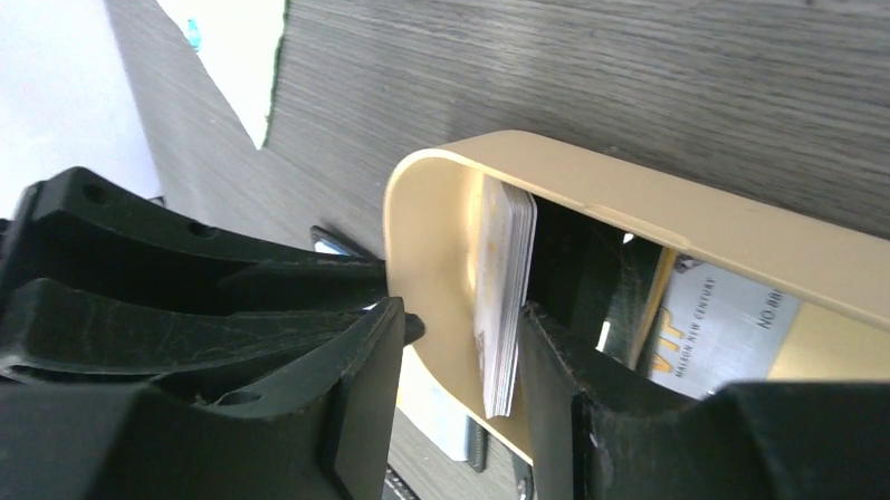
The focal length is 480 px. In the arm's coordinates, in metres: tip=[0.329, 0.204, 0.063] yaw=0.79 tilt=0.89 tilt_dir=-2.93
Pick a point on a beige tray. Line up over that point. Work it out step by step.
Beige tray: at (784, 243)
Where the gripper would land: (492, 290)
Error right in the image ≈ 0.075 m
Error up in the image ≈ 0.041 m
Image right, in the arm's axes = (cos(yaw), sin(yaw)) = (cos(0.79), sin(0.79)) = (0.704, 0.710)
Image up, in the arm's axes = (-sin(yaw), cos(yaw)) = (-0.710, 0.704)
Move = error right × image right + error up × image up = 0.075 × (0.704, 0.710) + 0.041 × (-0.710, 0.704) = (0.024, 0.082) m
Goal = tip + move = (0.329, 0.204) + (0.024, 0.082) = (0.353, 0.286) m
Distance to move = √(0.024² + 0.082²) = 0.085 m
Already lined up (within 0.02 m)? 0.085 ≥ 0.02, so no
